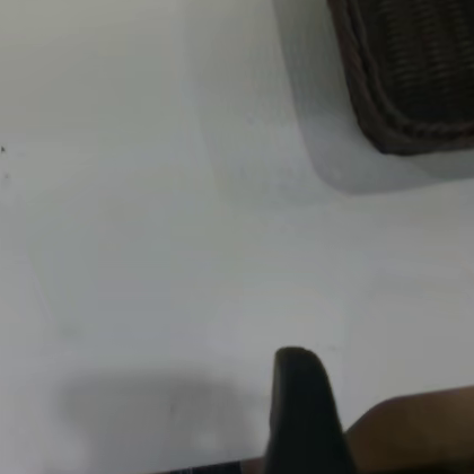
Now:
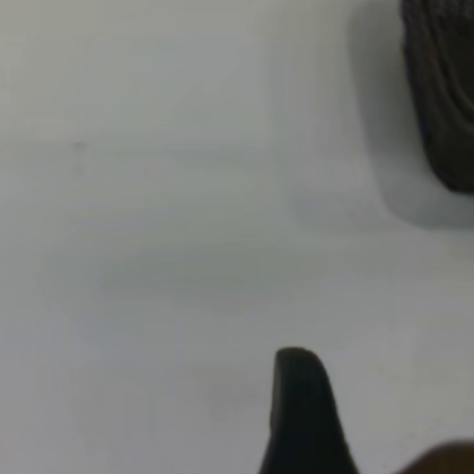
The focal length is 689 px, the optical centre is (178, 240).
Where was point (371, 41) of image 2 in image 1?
out of view
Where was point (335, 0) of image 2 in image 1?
out of view
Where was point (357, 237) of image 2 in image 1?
[289, 211]
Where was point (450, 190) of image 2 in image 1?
[378, 148]
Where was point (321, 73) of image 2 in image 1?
[242, 28]
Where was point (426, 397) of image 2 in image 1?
[359, 363]
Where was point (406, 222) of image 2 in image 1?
[336, 189]
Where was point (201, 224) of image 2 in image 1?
[136, 215]
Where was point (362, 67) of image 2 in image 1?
[285, 14]
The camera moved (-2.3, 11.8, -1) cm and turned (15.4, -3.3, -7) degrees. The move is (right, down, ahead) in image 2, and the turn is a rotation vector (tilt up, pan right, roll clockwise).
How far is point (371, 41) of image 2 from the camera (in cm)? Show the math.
Same point in image 1: out of view, so can't triangulate
Depth by eye ~ 53.2 cm
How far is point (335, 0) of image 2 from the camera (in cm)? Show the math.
Same point in image 1: out of view, so can't triangulate
Depth by eye ~ 54.9 cm
